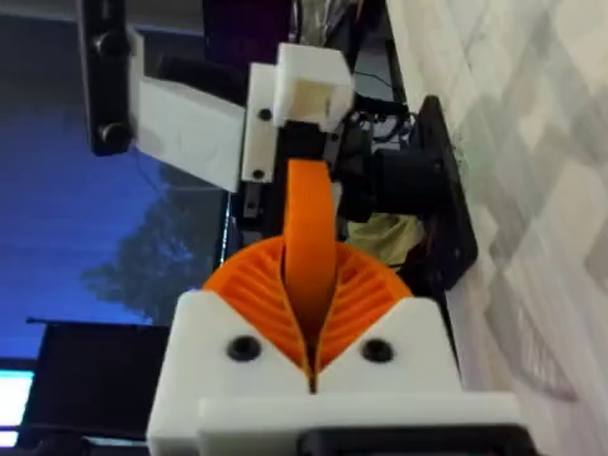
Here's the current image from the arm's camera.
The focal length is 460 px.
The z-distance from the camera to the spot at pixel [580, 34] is 27.6 cm.
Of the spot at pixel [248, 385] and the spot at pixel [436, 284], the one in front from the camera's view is the spot at pixel [248, 385].
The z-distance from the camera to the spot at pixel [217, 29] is 179.8 cm.
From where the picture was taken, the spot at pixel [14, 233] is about 225.2 cm away.
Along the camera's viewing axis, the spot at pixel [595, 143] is 26.0 cm out.
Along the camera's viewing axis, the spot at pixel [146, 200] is 244.5 cm out.
